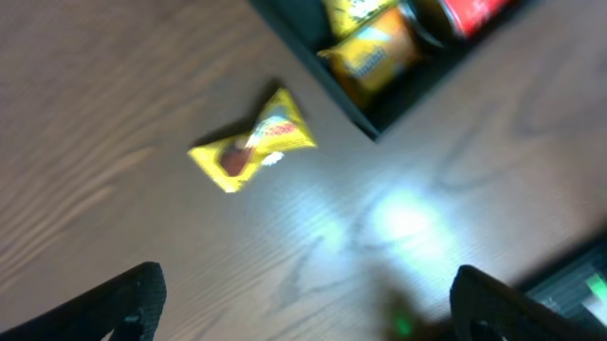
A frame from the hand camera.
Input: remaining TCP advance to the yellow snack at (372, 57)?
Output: 19.7 centimetres.
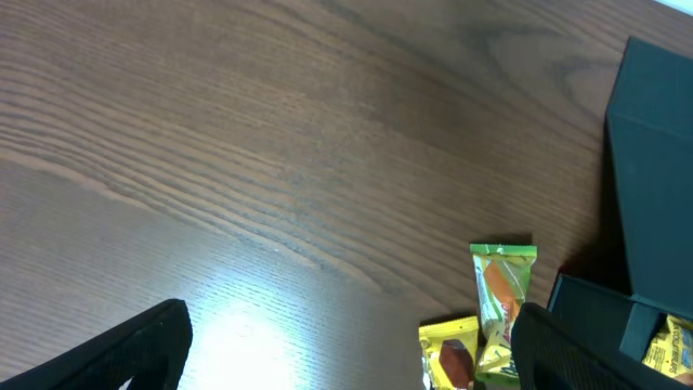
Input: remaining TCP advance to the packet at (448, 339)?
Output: 15.4 centimetres.
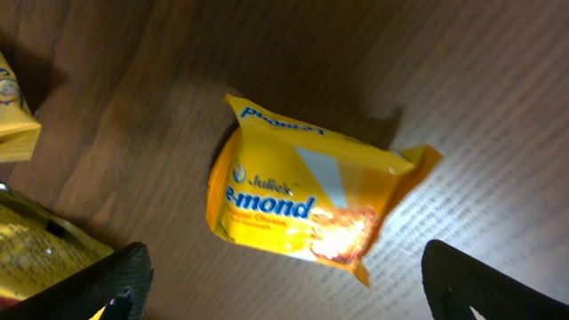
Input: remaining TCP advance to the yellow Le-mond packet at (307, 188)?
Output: 1.3 centimetres.
